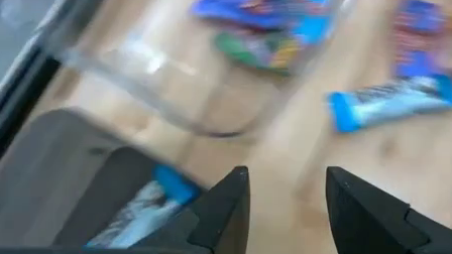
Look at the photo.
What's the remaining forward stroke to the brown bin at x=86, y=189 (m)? 0.130 m from the fingertips.
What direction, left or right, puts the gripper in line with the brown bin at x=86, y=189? Left, no doubt.
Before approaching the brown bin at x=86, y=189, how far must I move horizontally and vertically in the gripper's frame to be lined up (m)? It's 0.149 m to the left and 0.084 m down.
